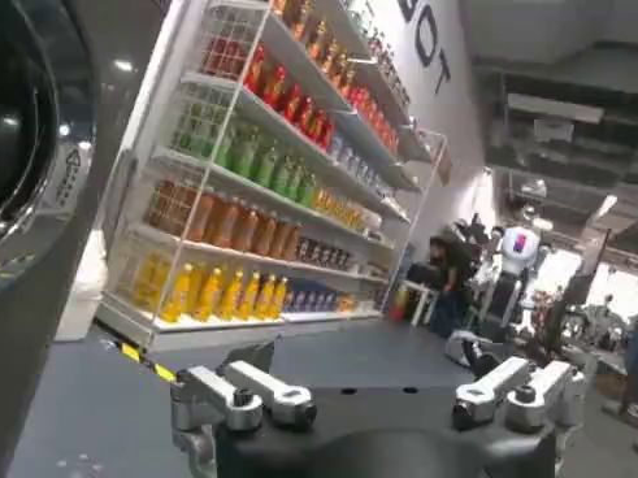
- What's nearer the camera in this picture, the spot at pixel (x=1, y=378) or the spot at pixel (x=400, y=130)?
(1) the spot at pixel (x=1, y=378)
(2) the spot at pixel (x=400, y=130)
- (1)
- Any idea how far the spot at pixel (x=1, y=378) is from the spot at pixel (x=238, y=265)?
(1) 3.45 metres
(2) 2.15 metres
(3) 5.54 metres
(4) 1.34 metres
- (4)
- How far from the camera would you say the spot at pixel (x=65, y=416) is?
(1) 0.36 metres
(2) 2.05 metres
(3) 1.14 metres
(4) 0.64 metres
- (3)
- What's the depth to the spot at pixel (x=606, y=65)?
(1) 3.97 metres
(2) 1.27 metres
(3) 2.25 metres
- (1)
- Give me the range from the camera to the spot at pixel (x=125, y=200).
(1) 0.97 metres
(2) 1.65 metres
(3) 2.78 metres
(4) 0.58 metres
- (2)
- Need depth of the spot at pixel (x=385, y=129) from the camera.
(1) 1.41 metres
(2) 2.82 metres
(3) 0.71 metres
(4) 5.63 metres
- (2)
